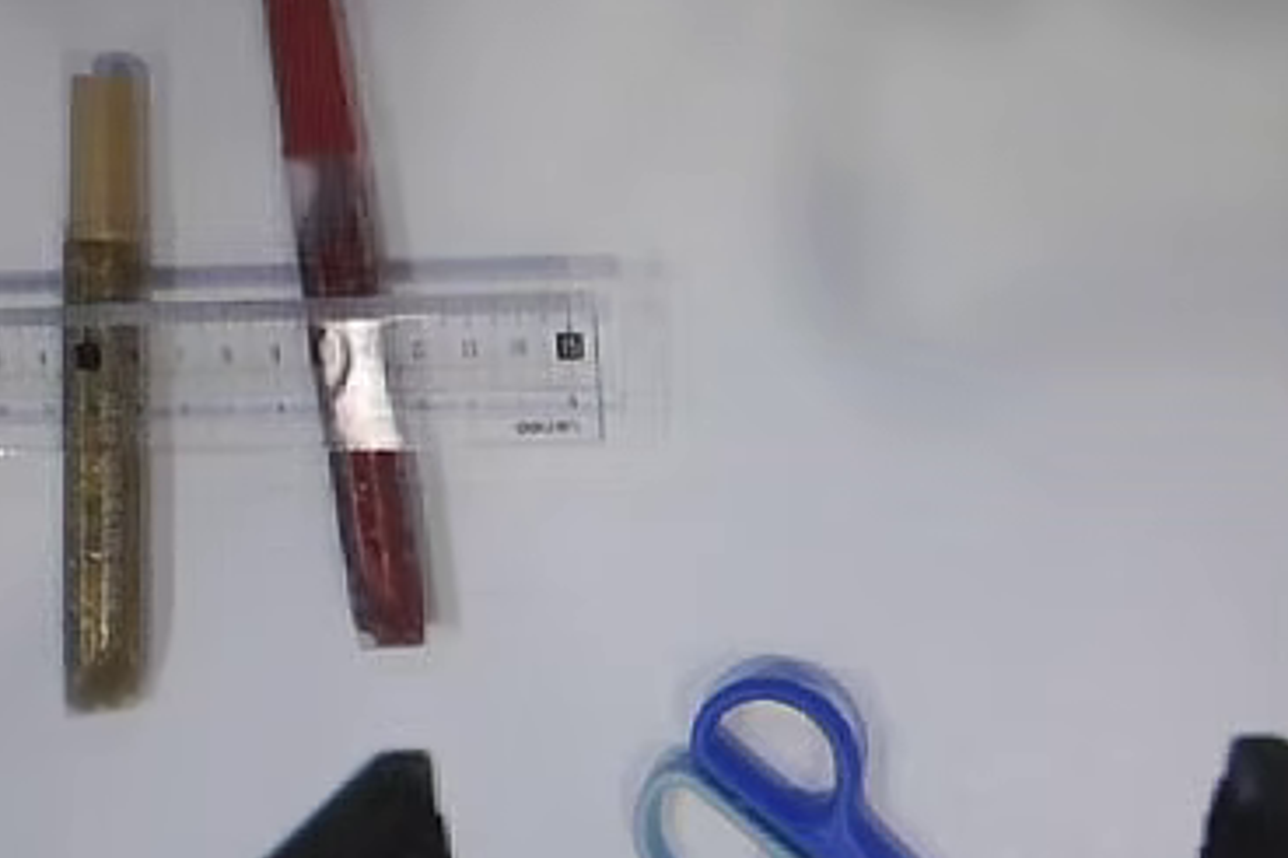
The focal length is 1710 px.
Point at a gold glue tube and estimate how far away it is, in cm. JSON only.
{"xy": [103, 267], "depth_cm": 34.5}
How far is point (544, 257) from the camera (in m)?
0.336
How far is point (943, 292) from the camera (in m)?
0.321
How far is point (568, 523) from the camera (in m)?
0.342
